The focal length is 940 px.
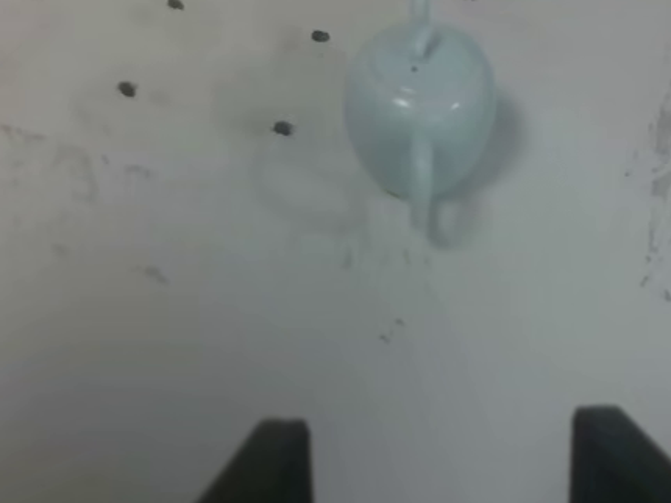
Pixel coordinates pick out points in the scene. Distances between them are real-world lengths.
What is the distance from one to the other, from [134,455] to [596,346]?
7.78 inches

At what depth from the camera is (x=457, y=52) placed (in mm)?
407

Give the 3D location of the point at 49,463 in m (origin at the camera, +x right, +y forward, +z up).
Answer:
(-0.111, 0.382, -0.082)

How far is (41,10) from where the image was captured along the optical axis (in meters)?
0.540

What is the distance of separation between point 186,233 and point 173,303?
0.039 m

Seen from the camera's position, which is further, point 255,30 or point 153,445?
point 255,30

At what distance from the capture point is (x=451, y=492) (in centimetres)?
36.8

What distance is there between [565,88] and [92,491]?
12.15 inches

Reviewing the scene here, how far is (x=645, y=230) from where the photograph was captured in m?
0.442

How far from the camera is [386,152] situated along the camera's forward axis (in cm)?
41.5

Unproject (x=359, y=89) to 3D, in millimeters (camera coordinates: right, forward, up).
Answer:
(11, 410, 71)

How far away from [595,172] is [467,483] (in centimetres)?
17.9

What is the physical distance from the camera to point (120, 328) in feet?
1.371

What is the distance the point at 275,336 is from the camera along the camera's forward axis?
414 mm

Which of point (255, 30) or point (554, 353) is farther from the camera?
point (255, 30)

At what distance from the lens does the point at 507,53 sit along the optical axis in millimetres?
517

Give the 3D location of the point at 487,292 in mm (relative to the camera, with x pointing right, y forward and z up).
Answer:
(69, 424, -19)

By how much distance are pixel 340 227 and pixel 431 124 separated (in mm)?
77

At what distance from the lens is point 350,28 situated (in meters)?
0.530

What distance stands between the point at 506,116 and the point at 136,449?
0.248m
